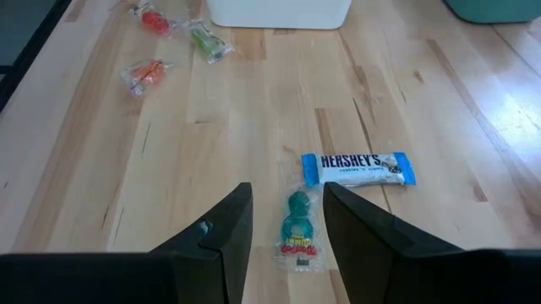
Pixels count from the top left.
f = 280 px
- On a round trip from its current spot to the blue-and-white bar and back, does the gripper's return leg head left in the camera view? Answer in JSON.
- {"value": "yes"}
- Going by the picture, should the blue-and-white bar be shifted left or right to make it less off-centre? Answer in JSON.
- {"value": "left"}
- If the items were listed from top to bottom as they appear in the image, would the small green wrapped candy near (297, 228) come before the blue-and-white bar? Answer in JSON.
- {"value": "no"}
